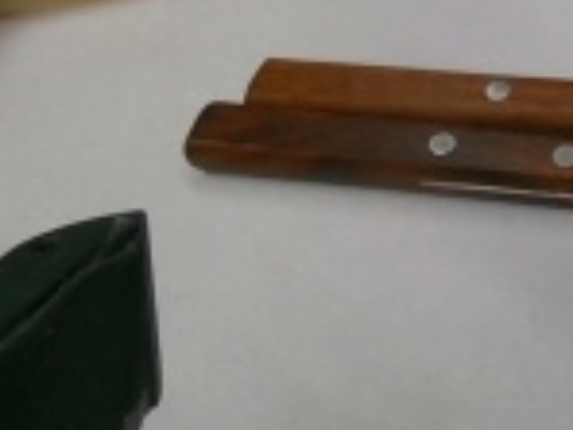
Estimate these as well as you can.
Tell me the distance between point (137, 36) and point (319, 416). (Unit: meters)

~0.136 meters

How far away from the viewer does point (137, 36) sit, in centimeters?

~24.9 centimeters

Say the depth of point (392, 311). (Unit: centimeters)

~16.3 centimeters

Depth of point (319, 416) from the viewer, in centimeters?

~15.4 centimeters

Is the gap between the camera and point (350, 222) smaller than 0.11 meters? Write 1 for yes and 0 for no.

0

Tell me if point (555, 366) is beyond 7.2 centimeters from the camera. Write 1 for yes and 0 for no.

1

